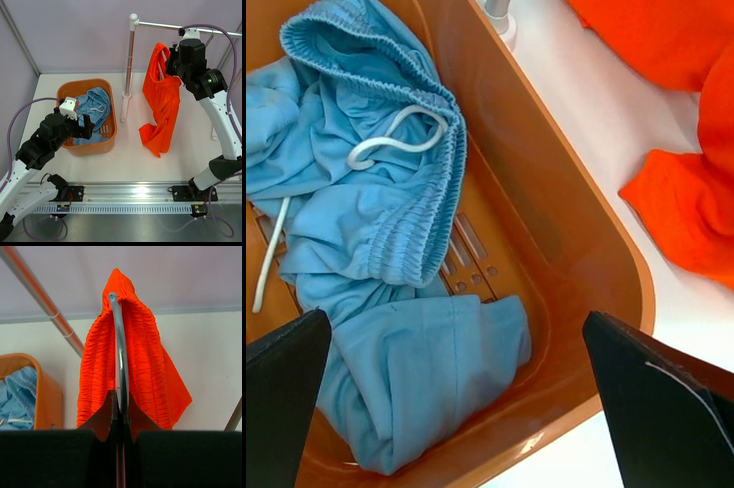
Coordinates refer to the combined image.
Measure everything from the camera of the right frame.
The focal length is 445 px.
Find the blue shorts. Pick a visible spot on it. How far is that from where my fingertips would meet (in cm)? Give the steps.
Where the fingertips would meet: at (459, 323), depth ≈ 14.9 cm
Blue shorts: at (372, 250), depth ≈ 32.9 cm
Forward = object depth - fingertip depth = 32.9 - 14.9 = 18.0 cm
Right of the fingertips ≈ -6.6 cm
Down from the fingertips ≈ -3.0 cm
Straight-line distance = √(forward² + right² + down²) = √(18.0² + (-6.6)² + (-3.0)²) = 19.4 cm
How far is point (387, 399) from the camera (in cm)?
30.6
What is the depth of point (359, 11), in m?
0.355
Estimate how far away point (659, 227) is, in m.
0.444
